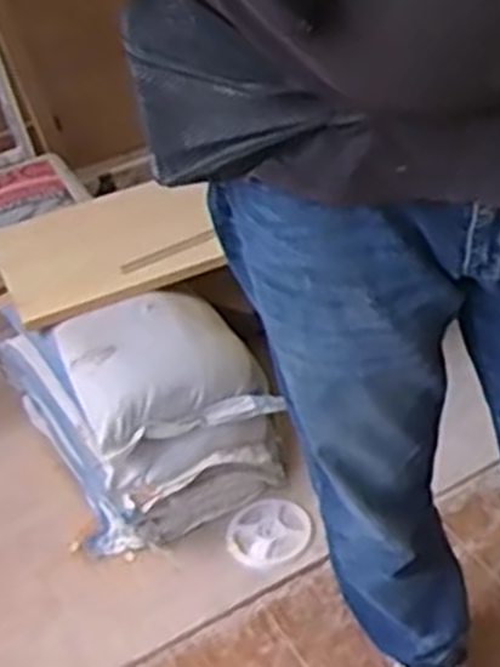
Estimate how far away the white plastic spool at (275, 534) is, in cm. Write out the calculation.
Opposite edges: (225, 534), (313, 534)
Real size: about 13.3 cm
Size in pixels = 313 - 225 = 88 px
Focal length: about 960 px
Depth = focal length * real size / size in pixels = 960 * 13.3 / 88 = 145.1 cm
